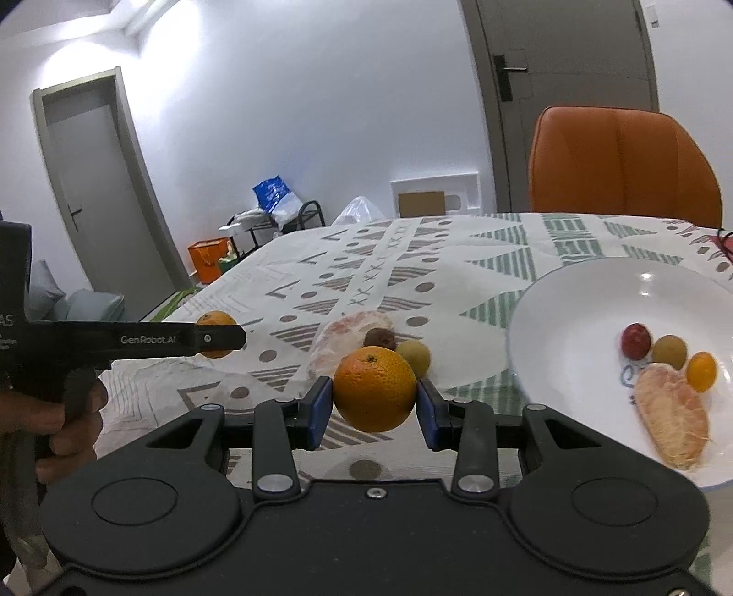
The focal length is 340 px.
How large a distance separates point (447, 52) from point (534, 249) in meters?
1.45

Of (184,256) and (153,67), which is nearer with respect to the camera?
(153,67)

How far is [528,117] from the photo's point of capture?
1306 millimetres

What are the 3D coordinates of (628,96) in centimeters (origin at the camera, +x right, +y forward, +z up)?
(116.1, 102.7, 95.2)

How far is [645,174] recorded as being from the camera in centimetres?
52.5

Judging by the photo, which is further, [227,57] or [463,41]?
[227,57]

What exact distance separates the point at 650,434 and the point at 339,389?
0.571 ft

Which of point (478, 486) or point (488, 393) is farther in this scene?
point (488, 393)

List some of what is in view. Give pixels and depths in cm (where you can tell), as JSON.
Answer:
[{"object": "dark red fruit", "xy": [380, 339]}, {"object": "white plate", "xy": [563, 311], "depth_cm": 22.3}, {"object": "greenish fruit", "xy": [413, 357]}, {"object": "small orange-yellow fruit", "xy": [701, 370]}, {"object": "pomelo segment", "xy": [348, 332], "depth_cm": 27.3}, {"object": "orange chair", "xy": [623, 160], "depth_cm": 54.6}]

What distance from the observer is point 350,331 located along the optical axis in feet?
0.90

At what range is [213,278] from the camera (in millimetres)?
2465

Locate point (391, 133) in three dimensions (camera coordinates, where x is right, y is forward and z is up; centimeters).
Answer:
(7.4, 159.9, 86.4)

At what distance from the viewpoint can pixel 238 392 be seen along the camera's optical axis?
0.26 m

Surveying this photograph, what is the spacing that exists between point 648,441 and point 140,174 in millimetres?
2987

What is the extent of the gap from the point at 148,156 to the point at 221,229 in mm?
1081

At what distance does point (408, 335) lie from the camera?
0.905 ft

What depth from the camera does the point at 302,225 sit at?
1.84 metres

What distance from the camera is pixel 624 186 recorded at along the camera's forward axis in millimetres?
563
